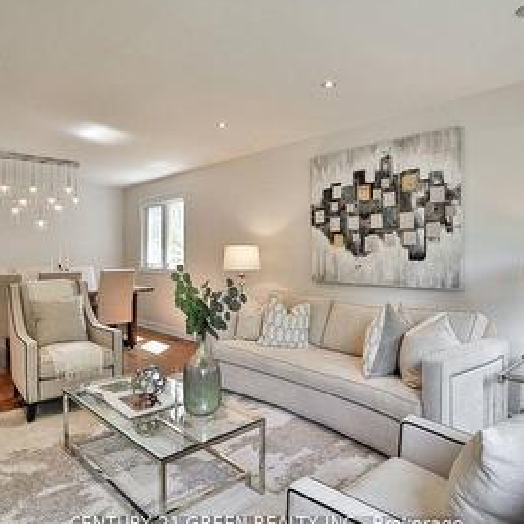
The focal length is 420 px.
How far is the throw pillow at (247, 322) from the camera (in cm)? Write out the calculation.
Edge pixels: (247, 304), (247, 340)
True size: about 32.6 cm
Size in the image = 340 - 304 = 36 px
Depth = focal length * true size / size in the image = 420 * 32.6 / 36 = 380.3 cm
